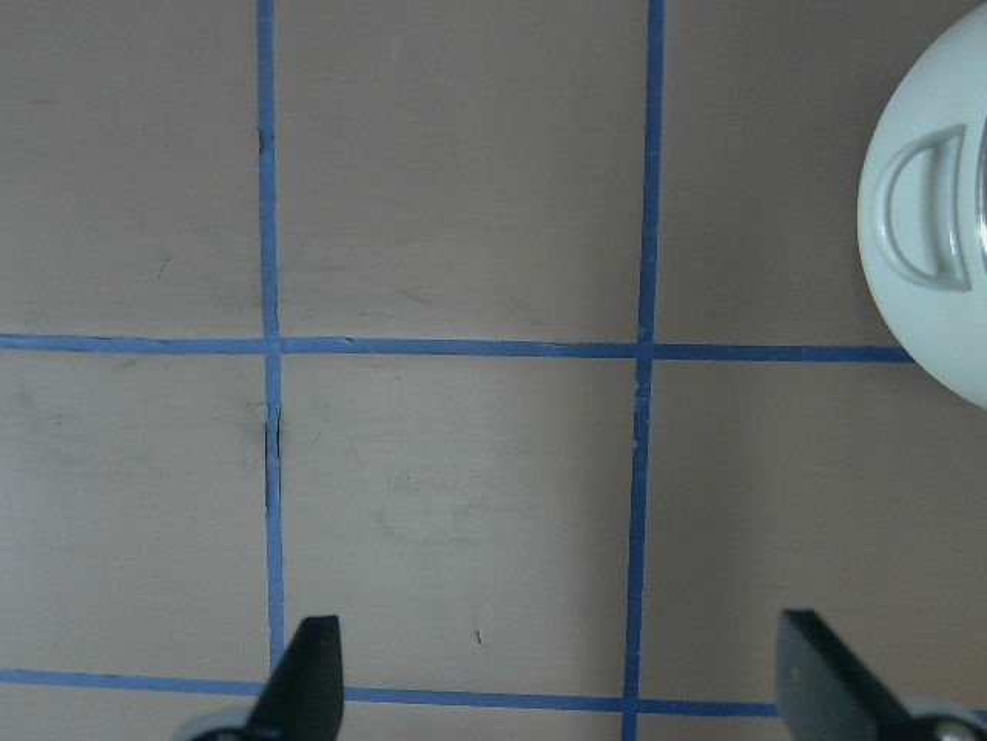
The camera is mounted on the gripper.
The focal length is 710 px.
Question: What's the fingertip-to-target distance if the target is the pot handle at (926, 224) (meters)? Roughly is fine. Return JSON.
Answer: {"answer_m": 0.27}

